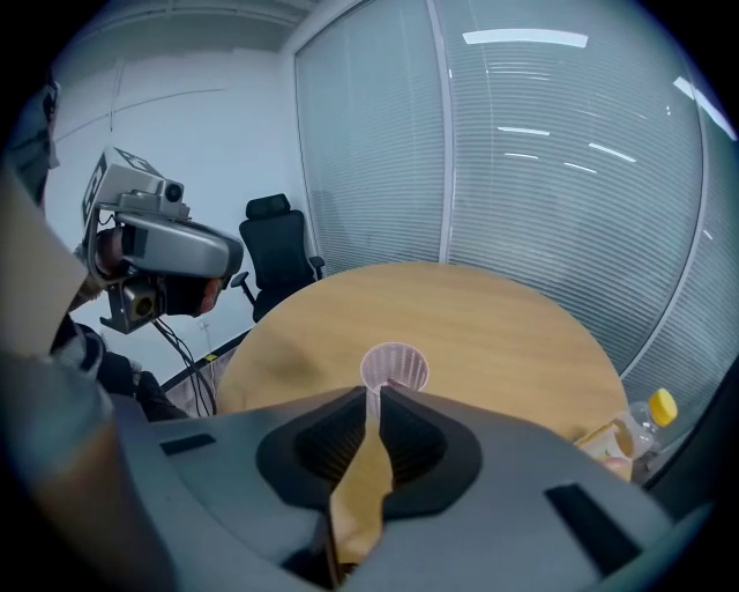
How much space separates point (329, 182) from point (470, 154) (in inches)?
34.61

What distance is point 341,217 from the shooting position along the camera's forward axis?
1.123m

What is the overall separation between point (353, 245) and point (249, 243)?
84.0 centimetres

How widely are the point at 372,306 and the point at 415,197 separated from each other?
2.006ft

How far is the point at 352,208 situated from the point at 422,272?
25.86 inches

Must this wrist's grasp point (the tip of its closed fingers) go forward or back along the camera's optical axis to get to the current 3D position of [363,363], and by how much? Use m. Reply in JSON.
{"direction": "forward", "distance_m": 0.107}

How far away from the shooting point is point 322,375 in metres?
0.306

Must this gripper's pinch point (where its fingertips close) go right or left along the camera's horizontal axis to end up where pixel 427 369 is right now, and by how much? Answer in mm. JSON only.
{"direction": "right", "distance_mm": 76}

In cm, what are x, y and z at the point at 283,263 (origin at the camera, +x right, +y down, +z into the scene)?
(-71.1, -28.6, 131.4)

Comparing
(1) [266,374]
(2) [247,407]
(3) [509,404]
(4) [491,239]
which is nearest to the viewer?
(3) [509,404]

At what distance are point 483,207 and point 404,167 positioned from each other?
0.411 metres

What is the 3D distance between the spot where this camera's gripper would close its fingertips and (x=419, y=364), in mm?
139

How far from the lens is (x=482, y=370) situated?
0.285 metres

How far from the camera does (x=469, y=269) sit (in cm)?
69.1

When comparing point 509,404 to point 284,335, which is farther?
point 284,335

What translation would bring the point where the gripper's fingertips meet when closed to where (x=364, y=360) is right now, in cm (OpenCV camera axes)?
(-0.1, 2.7, 11.0)

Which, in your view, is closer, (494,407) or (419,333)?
(494,407)

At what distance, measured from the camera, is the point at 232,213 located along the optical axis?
3.510ft

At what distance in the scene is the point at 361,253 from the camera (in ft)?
3.786

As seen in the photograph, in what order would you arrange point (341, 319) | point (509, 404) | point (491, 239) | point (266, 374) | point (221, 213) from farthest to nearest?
1. point (221, 213)
2. point (491, 239)
3. point (341, 319)
4. point (266, 374)
5. point (509, 404)

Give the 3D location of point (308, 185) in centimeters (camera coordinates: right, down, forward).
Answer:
(-48.2, -87.6, 117.4)

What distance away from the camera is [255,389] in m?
0.275

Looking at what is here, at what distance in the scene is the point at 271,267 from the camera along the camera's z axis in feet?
4.226

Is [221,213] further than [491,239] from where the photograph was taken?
Yes

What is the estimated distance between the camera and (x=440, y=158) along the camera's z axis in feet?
1.970

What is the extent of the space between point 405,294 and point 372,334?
0.682 feet

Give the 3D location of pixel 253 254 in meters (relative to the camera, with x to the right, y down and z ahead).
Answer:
(-0.935, -0.345, 1.212)
